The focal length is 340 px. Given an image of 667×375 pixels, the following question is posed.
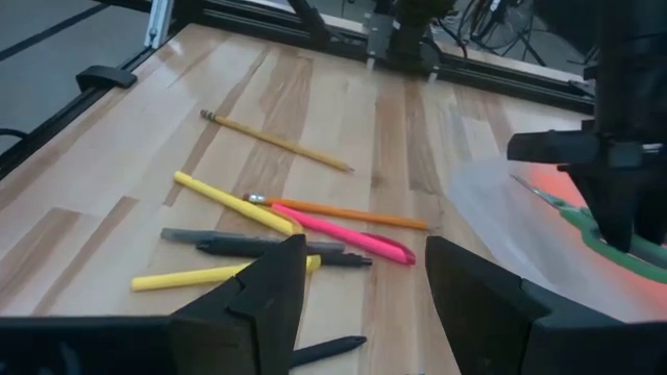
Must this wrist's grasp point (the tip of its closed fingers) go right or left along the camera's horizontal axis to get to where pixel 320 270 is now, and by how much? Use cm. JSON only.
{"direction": "left", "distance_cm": 2.3}

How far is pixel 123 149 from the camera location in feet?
1.100

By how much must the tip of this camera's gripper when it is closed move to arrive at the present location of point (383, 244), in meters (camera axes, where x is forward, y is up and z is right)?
(0.192, -0.030, 0.031)

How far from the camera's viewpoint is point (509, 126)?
0.514 meters

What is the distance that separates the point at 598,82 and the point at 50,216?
43.9cm

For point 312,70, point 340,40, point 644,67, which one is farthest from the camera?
point 340,40

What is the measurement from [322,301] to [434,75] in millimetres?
439

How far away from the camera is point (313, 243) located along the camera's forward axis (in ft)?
0.966

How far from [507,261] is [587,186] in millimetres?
96

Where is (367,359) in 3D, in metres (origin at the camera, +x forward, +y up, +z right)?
(0.240, -0.121, 0.023)

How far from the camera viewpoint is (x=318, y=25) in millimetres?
559

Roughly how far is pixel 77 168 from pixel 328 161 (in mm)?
239

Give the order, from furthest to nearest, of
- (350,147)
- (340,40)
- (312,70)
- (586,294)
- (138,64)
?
(340,40)
(312,70)
(138,64)
(350,147)
(586,294)

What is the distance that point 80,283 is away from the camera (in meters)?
0.239

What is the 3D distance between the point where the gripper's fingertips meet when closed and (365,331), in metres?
0.170

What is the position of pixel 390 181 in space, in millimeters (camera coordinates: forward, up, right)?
(377, 9, 60)

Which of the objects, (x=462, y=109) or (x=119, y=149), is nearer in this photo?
(x=119, y=149)

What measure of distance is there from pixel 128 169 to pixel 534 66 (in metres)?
0.733

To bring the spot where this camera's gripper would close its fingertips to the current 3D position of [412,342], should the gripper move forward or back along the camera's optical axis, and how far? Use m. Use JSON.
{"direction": "forward", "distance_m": 0.146}

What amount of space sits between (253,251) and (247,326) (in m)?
0.225

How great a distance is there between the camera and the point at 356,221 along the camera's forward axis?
1.076 feet

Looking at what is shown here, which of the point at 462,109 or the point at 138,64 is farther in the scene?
the point at 462,109

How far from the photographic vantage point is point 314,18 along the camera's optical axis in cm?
55.3

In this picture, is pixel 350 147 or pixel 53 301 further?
pixel 350 147

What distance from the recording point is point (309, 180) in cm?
35.4

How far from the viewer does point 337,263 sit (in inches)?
11.23

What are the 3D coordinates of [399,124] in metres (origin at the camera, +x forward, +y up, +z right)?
(0.460, 0.088, 0.087)
